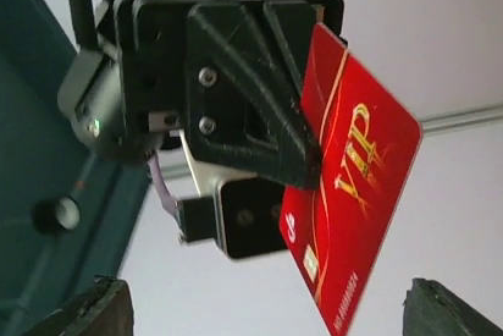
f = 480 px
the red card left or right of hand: right
